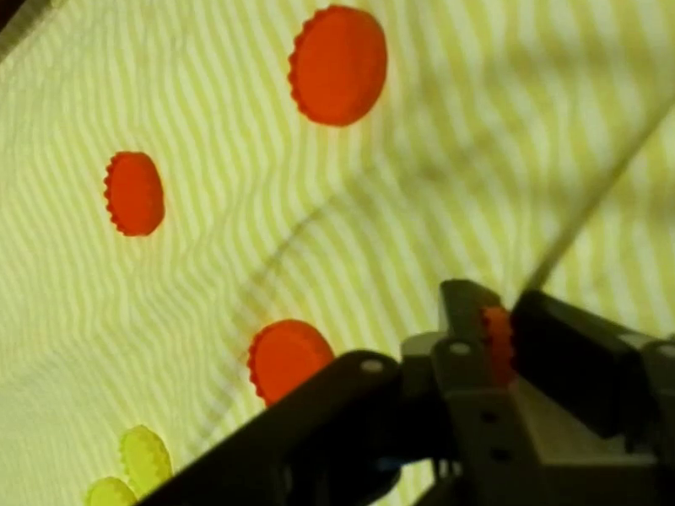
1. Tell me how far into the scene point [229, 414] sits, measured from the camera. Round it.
9 inches
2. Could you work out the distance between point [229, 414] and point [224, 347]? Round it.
1 inch
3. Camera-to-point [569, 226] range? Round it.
6 inches
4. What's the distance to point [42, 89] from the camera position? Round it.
11 inches
